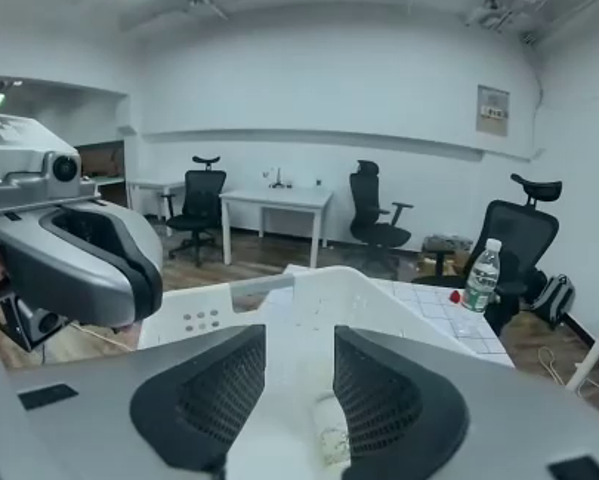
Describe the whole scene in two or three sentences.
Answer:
A robot gripper with dark, textured fingers reaches over a white plastic basket in a room with pale walls and a wood-look floor. Another robot arm is on the left, and a clear bottle stands on a table with a grid-patterned top to the right. Black office chairs and white tables are further back.
How long would a straight line from the point at (194,154) to the point at (201,117) be, in m? A rough figure will do. Just the number.
Answer:
0.5
Report the point-to-point distance between the cup at (329,424) and the point at (252,55). Measure in m. A rough figure will do. Just the number.
Answer:
3.3
Along the viewing direction, how far away is the point at (252,55), in m? A rough figure will do. Just the number.
Answer:
2.2
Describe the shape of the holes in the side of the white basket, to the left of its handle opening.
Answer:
The holes are small and round.
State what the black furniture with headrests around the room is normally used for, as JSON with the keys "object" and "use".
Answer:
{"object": "office chair", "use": "sitting on, usually at a desk"}
does the cup at (329,424) sit further than 0.2 metres away from the lens
Answer:
Yes.
